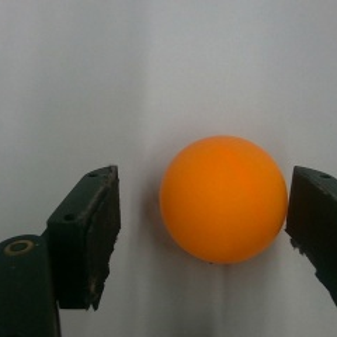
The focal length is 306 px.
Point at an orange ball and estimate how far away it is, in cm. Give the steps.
Position in the image: (223, 198)
Edges: (223, 136), (223, 263)
Span in pixels = 263 − 136 = 127 px
Actual span ≈ 3.9 cm
Distance = focal length × actual span ÷ span in pixels = 306 × 3.9 ÷ 127 = 9.4 cm
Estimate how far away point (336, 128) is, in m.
0.124
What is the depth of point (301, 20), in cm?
12.8
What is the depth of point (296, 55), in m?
0.127
